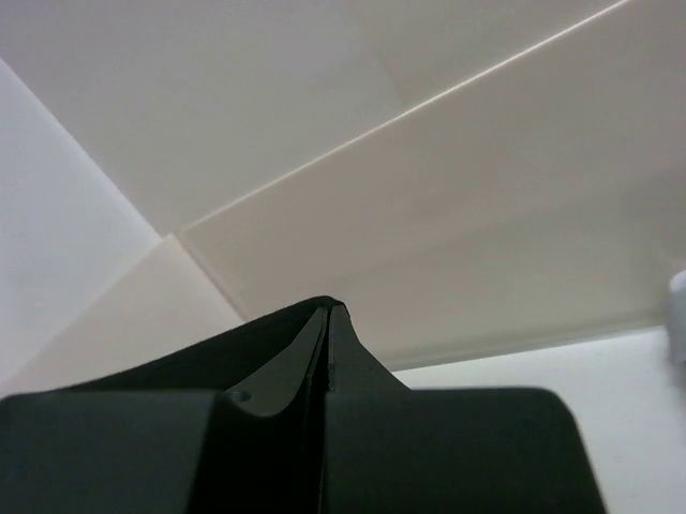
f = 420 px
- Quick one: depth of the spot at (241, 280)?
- Close to 42.7 in.
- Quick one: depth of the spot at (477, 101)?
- Close to 25.2 in.
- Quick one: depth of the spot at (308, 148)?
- Close to 31.7 in.
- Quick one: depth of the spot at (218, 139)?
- Close to 34.0 in.
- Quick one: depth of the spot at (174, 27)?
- Close to 29.5 in.
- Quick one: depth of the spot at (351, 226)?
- Close to 34.0 in.
